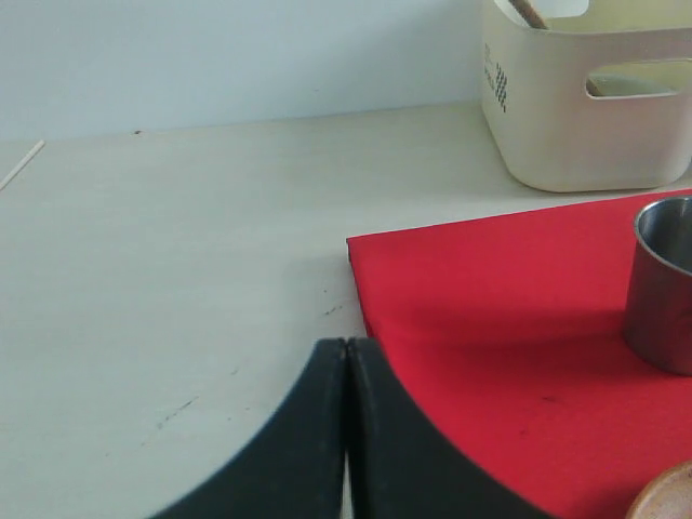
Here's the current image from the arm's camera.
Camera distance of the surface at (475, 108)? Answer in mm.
641
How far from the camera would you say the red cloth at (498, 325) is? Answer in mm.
339
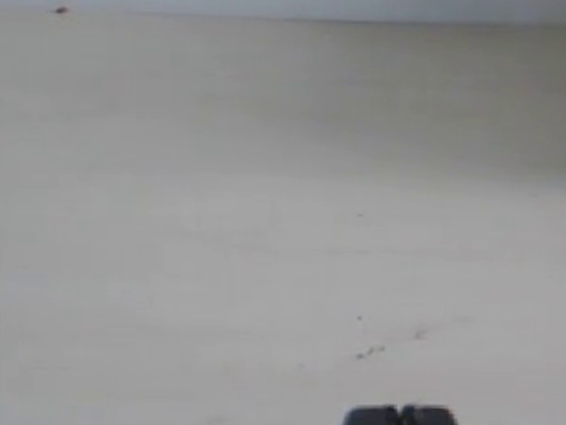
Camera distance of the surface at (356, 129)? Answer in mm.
529
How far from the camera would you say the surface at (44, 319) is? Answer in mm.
403
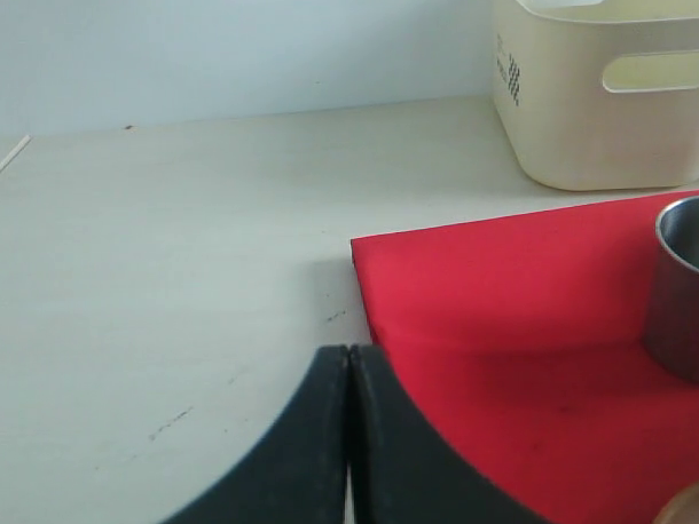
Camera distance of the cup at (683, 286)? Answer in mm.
277
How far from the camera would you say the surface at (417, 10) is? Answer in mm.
596
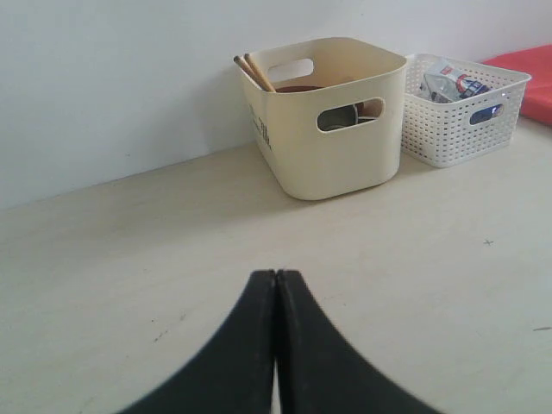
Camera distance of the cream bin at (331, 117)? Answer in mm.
492
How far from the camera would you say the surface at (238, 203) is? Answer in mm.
540
